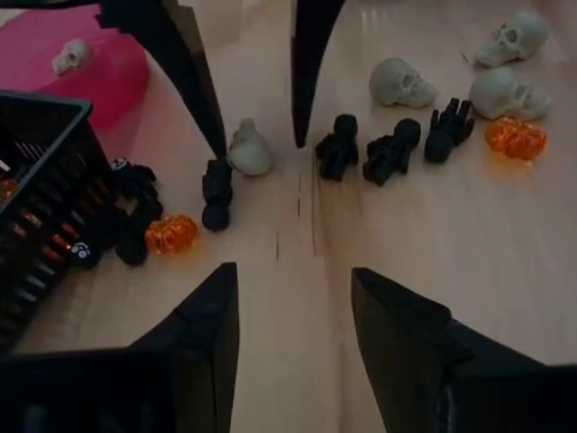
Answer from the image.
1. Estimate how far the spot at (548, 95) lies from the spot at (22, 141) in the physical scene. In m, please.
0.277 m
2. Depth reading at the spot at (479, 213), in m?
0.160 m
3. How far is the spot at (548, 95) from where the picture was taken, in m?
0.186 m
4. What's the depth of the spot at (22, 141) in this frame, in m?
0.217 m
5. How far back from the lens is the spot at (85, 98), in m?
0.233 m
6. So how far away from us is the spot at (404, 316) in this picture, in m?
0.077 m
7. In this picture, how far from the camera is the spot at (512, 51), in m?
0.197 m
8. Where along the depth axis is the spot at (220, 391), counting from the camera, in m?
0.071 m
